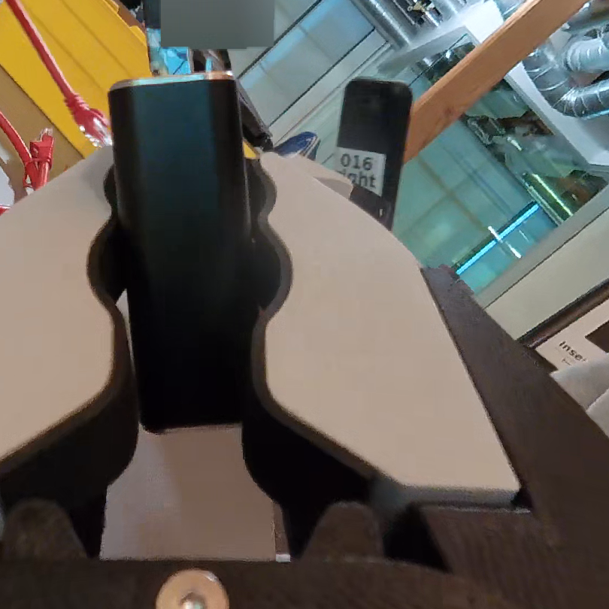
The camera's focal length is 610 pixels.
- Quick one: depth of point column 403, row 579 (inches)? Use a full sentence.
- From where the picture was taken, point column 403, row 579 is about 2.3 inches away.
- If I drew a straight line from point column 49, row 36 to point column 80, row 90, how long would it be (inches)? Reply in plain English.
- Straight-line distance, point column 49, row 36 to point column 80, row 90: 2.0 inches.
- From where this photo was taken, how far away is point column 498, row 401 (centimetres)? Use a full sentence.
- In this image, the depth of point column 498, row 401 is roughly 8.0 centimetres.
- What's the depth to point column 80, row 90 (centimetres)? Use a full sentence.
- Point column 80, row 90 sits 44.7 centimetres from the camera.
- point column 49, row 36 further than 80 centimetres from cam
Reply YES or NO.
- NO.
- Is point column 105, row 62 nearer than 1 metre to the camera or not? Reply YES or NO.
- YES.
